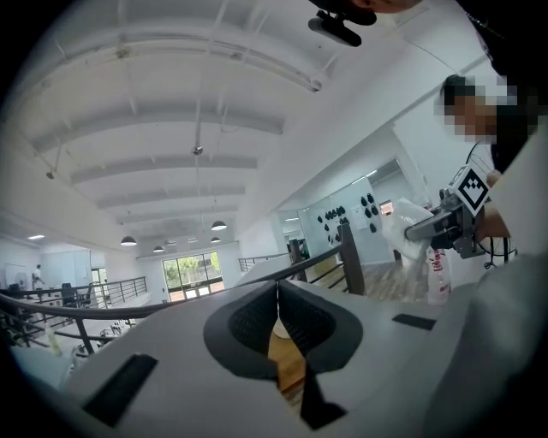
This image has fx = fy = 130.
Operator: What's nearer the camera in this picture, the white beamed ceiling at [171, 129] or pixel [381, 199]? Reply in plain English.
Robot: Between the white beamed ceiling at [171, 129] and pixel [381, 199], the one closer to the camera is the white beamed ceiling at [171, 129].
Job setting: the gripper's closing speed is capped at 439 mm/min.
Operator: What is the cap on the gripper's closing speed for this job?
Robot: 439 mm/min
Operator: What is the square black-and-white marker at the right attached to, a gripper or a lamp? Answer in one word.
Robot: Gripper
Operator: What's the distance from my viewpoint to pixel [317, 231]? Reply in plain English.
Robot: The distance between the lens and pixel [317, 231] is 4.47 meters.
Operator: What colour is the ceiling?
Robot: White
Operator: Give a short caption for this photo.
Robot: Wrist camera view of a bright open room
Operator: How far into the scene is pixel [183, 220], counting from the camera? Reply in plain English.
Robot: Seen from the camera, pixel [183, 220] lies at a depth of 5.17 meters.
